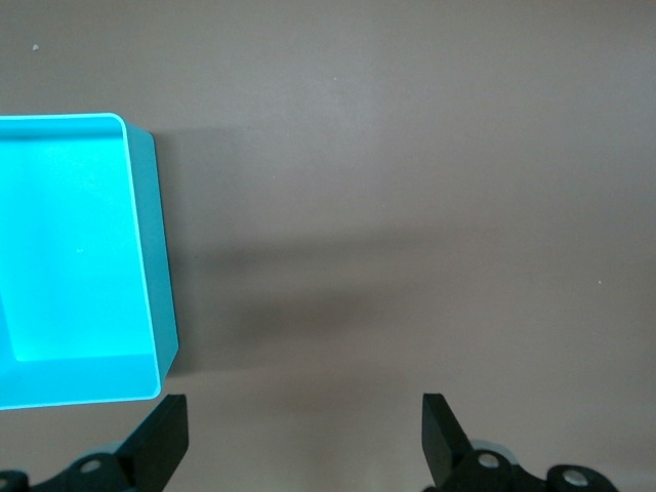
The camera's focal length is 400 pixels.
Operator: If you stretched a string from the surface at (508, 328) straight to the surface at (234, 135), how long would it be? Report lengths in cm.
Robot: 47.4 centimetres
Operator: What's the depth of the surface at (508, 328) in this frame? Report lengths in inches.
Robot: 23.1 inches
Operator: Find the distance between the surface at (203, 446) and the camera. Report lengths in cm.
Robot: 59.4 centimetres
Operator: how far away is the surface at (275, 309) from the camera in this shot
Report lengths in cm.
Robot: 55.6 centimetres
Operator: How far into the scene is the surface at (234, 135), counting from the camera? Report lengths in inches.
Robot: 19.8 inches
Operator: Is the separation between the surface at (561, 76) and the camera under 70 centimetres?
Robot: yes
